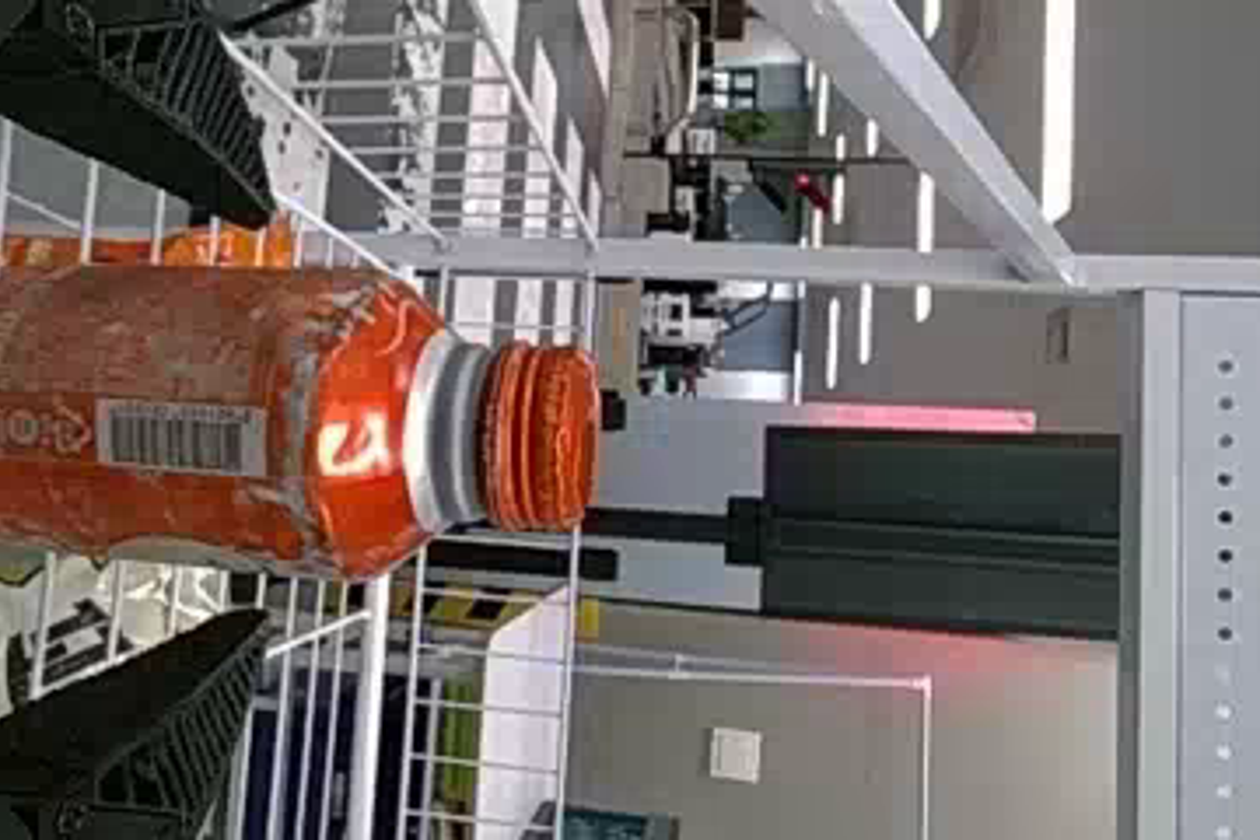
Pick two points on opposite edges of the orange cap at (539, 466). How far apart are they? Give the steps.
Real size ≈ 3.5 cm
Endpoints: (539, 348), (539, 530)
Size in the image = 530 - 348 = 182 px
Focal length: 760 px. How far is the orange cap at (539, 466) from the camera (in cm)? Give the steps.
Depth = focal length * real size / size in the image = 760 * 3.5 / 182 = 14.6 cm
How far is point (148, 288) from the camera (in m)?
0.151
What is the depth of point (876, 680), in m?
1.847
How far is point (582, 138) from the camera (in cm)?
559.5
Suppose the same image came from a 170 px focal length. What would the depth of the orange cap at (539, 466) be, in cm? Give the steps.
Depth = focal length * real size / size in the image = 170 * 3.5 / 182 = 3.3 cm
